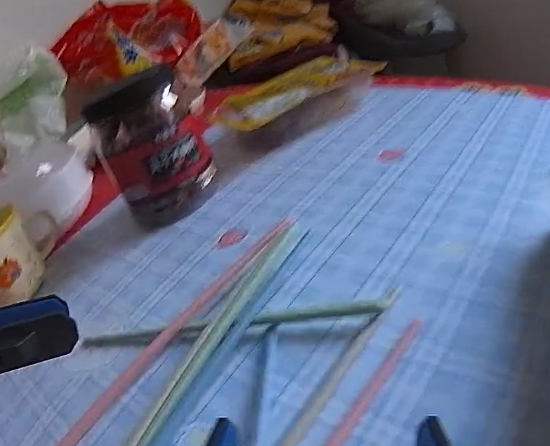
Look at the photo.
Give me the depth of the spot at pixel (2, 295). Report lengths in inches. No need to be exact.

about 15 inches

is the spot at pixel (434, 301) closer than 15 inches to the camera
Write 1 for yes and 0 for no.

1

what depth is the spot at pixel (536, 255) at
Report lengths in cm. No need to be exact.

about 23 centimeters

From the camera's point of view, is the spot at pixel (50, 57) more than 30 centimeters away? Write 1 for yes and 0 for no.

1

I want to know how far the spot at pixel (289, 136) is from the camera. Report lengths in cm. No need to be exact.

about 47 centimeters

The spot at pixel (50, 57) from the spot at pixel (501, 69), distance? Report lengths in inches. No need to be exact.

about 43 inches

